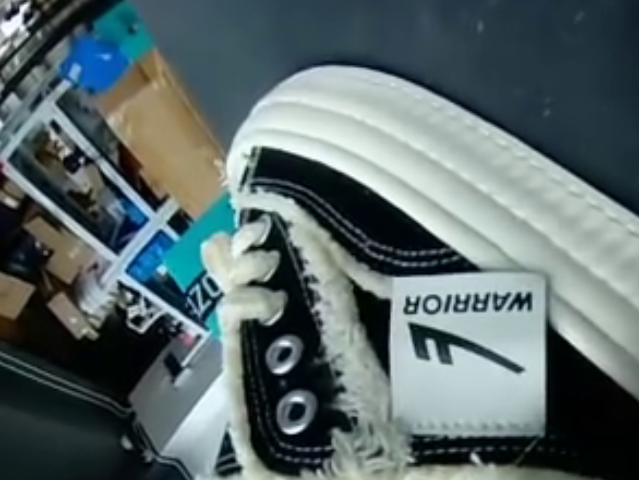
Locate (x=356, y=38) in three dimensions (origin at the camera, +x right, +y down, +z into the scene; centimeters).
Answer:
(0.6, -6.6, 14.1)

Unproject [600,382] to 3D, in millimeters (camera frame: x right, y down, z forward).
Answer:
(54, 26, 74)

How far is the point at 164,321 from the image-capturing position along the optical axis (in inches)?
144.99

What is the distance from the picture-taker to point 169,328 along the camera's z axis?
3.787m

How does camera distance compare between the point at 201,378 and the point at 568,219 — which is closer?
the point at 568,219

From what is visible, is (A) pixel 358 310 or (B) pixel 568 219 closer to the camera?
(B) pixel 568 219

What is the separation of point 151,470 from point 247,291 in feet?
13.822

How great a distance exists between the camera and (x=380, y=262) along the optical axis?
0.383 feet

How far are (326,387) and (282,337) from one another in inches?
0.93

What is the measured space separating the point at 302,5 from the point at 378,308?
0.113m

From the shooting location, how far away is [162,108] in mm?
800

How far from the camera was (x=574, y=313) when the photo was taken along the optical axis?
0.266ft

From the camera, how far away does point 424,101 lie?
0.127 metres

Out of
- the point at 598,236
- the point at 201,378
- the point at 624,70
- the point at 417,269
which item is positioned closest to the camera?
the point at 624,70

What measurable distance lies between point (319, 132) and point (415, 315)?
0.235 ft

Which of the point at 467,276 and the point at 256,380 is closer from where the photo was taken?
the point at 467,276

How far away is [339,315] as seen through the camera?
0.379ft

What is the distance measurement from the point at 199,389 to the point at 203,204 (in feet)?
10.161

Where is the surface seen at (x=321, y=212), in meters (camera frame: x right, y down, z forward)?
(0.000, -0.008, 0.137)

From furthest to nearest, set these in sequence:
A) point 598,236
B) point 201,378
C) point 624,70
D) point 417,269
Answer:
point 201,378
point 417,269
point 598,236
point 624,70

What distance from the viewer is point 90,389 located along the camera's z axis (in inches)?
145.23

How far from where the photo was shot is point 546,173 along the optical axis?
102 mm

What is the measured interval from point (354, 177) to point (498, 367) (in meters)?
0.067
